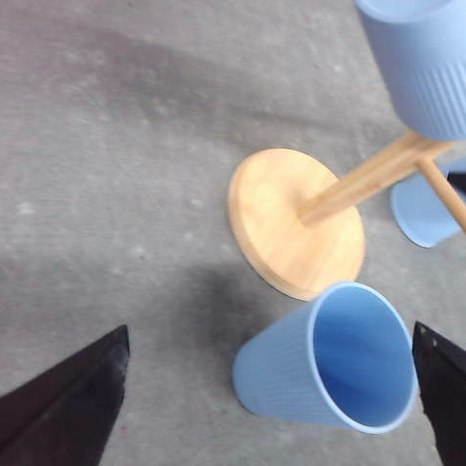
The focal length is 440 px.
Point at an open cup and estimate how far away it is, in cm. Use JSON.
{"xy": [326, 360], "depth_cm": 33.0}
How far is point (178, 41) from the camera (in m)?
0.425
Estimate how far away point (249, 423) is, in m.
0.315
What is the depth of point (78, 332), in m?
0.276
